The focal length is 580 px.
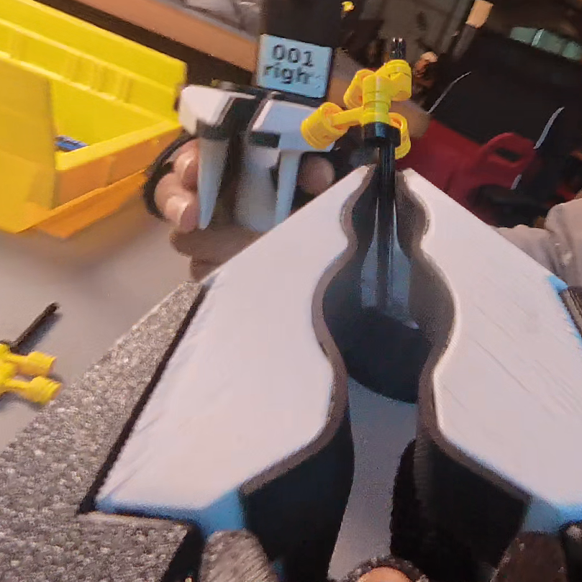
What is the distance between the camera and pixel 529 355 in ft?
0.262

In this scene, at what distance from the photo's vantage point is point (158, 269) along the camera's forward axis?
0.407 m

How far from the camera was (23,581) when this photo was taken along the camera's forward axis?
0.066m

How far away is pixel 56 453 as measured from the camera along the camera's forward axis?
3.06 inches

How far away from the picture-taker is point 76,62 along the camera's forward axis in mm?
523

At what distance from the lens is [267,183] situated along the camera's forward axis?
28.6 cm

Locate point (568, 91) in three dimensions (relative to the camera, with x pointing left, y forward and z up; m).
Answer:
(-0.675, 1.272, 0.488)

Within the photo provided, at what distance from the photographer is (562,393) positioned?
0.074 metres

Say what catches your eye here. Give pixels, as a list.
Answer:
- black axle [383, 220]

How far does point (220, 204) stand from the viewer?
0.291 metres
